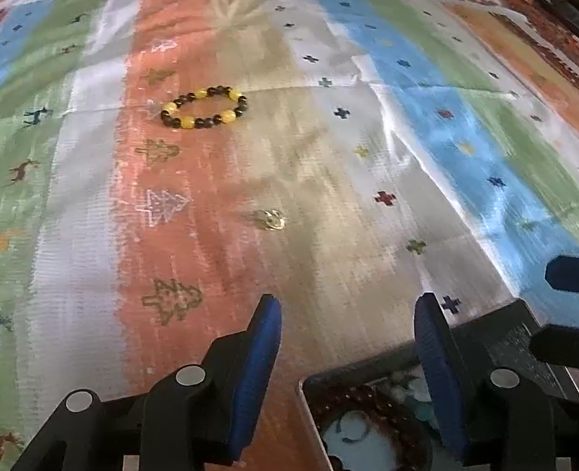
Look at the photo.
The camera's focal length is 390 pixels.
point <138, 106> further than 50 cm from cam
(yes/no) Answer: No
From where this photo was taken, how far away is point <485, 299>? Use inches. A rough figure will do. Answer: ~11 in
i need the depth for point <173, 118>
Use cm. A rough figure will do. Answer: ~37 cm
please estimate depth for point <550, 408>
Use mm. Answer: ~60 mm
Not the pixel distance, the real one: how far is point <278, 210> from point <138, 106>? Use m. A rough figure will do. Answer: ~0.20 m
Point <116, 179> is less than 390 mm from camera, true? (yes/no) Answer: Yes
